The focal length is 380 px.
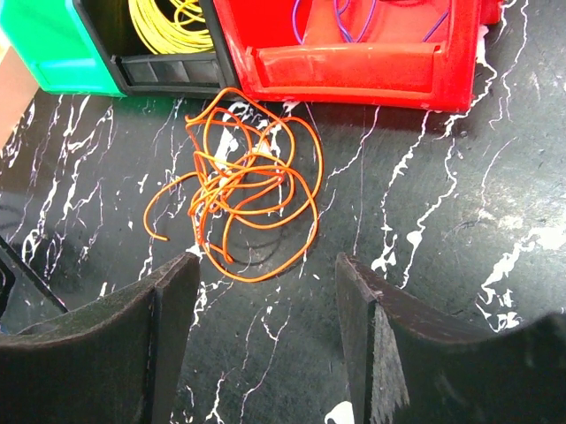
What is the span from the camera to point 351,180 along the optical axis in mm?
212

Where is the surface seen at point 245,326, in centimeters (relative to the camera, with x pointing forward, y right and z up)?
(23.3, -2.3, -7.0)

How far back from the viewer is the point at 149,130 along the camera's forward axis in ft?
1.021

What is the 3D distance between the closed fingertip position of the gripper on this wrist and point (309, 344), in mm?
83

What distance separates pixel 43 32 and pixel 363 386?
38.3 cm

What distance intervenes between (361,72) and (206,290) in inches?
6.45

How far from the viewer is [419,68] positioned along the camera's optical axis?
0.527 feet

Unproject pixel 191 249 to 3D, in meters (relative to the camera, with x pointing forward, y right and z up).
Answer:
(0.266, -0.063, -0.026)

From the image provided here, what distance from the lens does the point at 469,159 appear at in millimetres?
182

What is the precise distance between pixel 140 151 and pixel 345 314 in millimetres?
246

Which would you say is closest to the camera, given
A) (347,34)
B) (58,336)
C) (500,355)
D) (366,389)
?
(500,355)

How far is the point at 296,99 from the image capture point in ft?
0.677

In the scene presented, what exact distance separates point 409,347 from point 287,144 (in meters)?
0.187

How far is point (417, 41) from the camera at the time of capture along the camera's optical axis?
0.201m

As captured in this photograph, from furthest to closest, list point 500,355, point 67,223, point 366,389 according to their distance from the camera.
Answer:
point 67,223 → point 366,389 → point 500,355

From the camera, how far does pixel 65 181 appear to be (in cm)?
36.7

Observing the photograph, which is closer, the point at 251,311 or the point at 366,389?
the point at 366,389

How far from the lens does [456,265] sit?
6.98 inches

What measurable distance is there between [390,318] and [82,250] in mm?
323

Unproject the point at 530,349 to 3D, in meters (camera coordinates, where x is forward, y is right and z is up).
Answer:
(0.038, 0.025, -0.014)

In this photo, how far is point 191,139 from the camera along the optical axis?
0.284m

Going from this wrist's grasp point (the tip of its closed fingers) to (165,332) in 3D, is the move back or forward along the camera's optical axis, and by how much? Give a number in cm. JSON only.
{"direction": "back", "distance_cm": 4.3}

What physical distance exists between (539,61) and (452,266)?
0.102 m

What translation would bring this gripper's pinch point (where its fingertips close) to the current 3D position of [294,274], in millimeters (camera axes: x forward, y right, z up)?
(72, 14, -17)

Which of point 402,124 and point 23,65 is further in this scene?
point 23,65

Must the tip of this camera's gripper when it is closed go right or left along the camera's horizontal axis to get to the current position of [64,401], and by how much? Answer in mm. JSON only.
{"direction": "left", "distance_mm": 27}

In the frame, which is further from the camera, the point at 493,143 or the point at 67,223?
the point at 67,223
